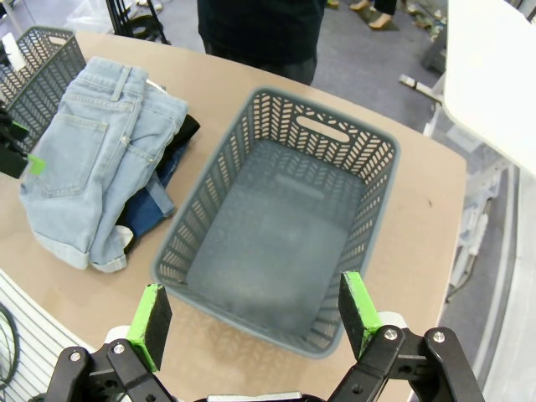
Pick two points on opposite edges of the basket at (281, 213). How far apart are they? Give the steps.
Actual size ≈ 21.9 cm
Opposite edges: (197, 181), (370, 254)
Size in pixels = √((370 - 197)² + (254 - 181)²) = 188 px
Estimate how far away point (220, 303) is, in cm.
42.1
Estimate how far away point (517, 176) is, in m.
1.566
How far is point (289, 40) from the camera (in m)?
0.642
